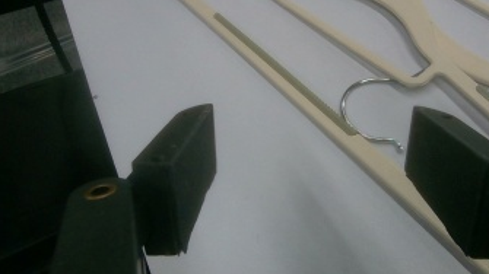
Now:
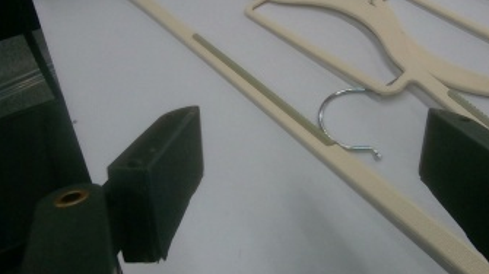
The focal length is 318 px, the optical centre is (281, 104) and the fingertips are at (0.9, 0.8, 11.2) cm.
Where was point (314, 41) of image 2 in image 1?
[338, 27]
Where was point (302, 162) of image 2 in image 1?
[323, 150]
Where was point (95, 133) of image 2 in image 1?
[116, 110]
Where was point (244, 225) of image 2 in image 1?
[261, 210]
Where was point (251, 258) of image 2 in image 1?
[267, 243]
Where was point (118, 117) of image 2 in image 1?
[139, 95]
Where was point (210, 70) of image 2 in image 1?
[232, 52]
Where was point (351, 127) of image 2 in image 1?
[373, 117]
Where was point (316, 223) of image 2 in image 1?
[333, 212]
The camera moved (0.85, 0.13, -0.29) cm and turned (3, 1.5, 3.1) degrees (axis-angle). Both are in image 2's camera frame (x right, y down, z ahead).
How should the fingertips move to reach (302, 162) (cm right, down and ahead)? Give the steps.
Match in image 1: (323, 150)
Lens distortion: small
With the camera's turn undone = (323, 150) rotated by (-3, -1.5, -3.1) degrees = (318, 165)
Disparity in x = 318 − 302 = 16 px
Pixels from centre = 318 − 281 = 37 px
Depth = (focal length × move right − pixels from centre × move ahead) / disparity = (318 × 0.85 − 37 × (-0.29)) / 16 = (270.3 − (-10.73)) / 16 = 281.03 / 16 = 17.6 cm
Right of the camera = (x − centre x) × depth / focal length = (302 − 281) × 17.6 / 318 = 1.2 cm
Down from the camera = (y − centre y) × depth / focal length = (162 − 104) × 17.6 / 318 = 3.2 cm
Offset = (right, down, depth) − fingertips = (1.2, 3.2, 17.6) − (0.9, 0.8, 11.2) = (0.3, 2.4, 6.4) cm
Between the fingers? no
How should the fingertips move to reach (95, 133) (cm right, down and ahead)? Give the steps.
Match in image 1: (116, 110)
Lens distortion: small
With the camera's turn undone = (116, 110) rotated by (-3, -1.5, -3.1) degrees = (106, 136)
Disparity in x = 106 − 95 = 11 px
Pixels from centre = 106 − 281 = -175 px
Depth = (focal length × move right − pixels from centre × move ahead) / disparity = (318 × 0.85 − (-175) × (-0.29)) / 11 = (270.3 − 50.75) / 11 = 219.55 / 11 = 20.0 cm
Right of the camera ≈ -11.9 cm
Down from the camera ≈ 1.8 cm
Offset = (right, down, depth) − fingertips = (-11.9, 1.8, 20.0) − (0.9, 0.8, 11.2) = (-12.8, 1.0, 8.8) cm
Between the fingers? no
